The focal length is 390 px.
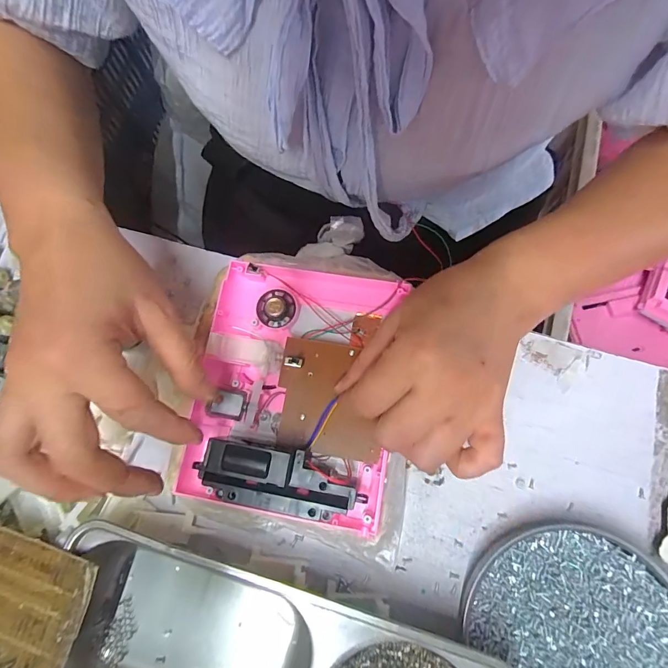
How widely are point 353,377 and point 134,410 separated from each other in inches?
4.75

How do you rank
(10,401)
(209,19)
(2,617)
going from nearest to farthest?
1. (10,401)
2. (209,19)
3. (2,617)

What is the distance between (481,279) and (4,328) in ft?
1.149

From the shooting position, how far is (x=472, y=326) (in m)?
0.202

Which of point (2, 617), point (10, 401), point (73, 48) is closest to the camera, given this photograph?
point (10, 401)

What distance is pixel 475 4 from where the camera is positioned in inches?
6.89

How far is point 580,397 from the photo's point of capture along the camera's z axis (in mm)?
285

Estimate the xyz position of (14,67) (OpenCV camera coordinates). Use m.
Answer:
(-0.201, -0.168, 0.244)

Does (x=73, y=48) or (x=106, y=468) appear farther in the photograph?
(x=73, y=48)

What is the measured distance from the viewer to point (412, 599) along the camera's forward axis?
0.261 meters

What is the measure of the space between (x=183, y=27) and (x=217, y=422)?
23.7cm

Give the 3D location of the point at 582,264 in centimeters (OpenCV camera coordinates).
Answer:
(14.8, -4.1, 23.1)

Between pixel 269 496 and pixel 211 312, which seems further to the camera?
pixel 211 312

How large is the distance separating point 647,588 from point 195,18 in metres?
0.421

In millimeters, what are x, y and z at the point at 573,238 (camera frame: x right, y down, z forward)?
(142, -57, 230)

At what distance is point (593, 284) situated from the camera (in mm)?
238

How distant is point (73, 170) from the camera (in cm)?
21.8

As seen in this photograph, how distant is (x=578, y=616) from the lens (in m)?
0.249

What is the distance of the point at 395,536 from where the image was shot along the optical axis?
243mm

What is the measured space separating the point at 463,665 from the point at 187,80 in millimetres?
393

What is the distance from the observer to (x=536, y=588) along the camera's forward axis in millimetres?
253
